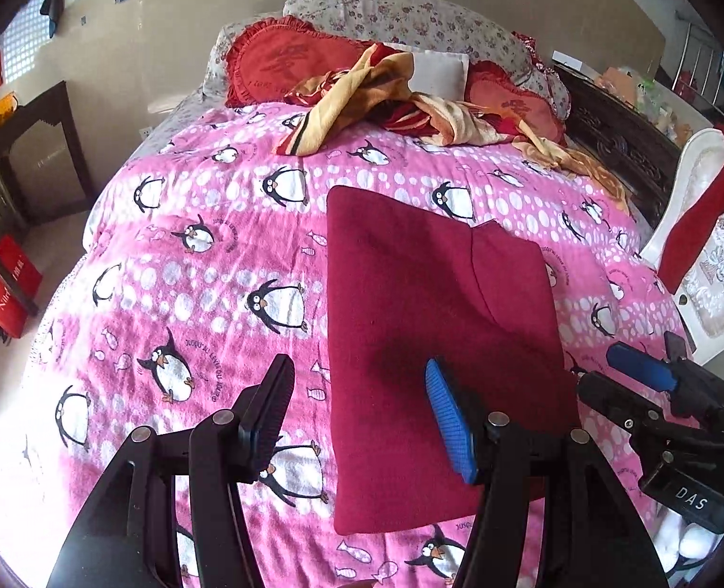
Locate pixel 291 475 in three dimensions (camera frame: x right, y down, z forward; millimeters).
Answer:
(-49, 125, 170)

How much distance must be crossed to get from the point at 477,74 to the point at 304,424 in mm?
1061

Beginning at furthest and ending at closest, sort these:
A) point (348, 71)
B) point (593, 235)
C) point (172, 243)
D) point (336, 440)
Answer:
1. point (348, 71)
2. point (593, 235)
3. point (172, 243)
4. point (336, 440)

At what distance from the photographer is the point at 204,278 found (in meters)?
0.24

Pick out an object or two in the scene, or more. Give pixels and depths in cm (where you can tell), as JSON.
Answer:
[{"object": "white chair", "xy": [719, 271]}, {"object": "pink penguin blanket", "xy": [211, 305], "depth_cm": 23.0}, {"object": "maroon garment", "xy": [425, 314], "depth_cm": 19.0}]

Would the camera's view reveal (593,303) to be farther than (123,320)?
Yes

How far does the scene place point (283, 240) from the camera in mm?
283

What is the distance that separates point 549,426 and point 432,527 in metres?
0.11

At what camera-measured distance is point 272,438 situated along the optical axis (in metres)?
0.08

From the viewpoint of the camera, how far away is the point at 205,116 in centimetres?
49.9

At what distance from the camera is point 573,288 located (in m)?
0.29

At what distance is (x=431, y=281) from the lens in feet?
0.70

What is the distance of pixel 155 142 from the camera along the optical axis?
1.574ft

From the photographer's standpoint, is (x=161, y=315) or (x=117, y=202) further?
(x=117, y=202)

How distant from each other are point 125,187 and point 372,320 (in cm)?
38.0

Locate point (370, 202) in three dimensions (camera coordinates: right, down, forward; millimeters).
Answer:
(7, -79, 245)

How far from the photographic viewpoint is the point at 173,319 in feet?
0.70

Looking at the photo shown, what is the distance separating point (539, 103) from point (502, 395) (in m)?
1.05
